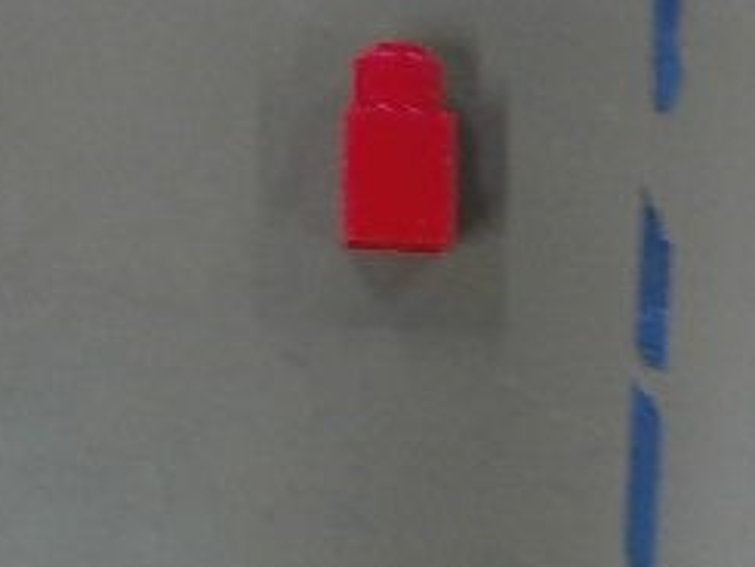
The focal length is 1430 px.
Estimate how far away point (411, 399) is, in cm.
43.6
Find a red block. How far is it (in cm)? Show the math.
Location: (395, 201)
Endpoints: (399, 44), (399, 251)
Size in pixels = 251 − 44 = 207 px
Actual size ≈ 6.0 cm
Depth = focal length × actual size / size in pixels = 1430 × 6.0 / 207 = 41.4 cm
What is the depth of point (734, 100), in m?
0.43
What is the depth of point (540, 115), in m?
0.43
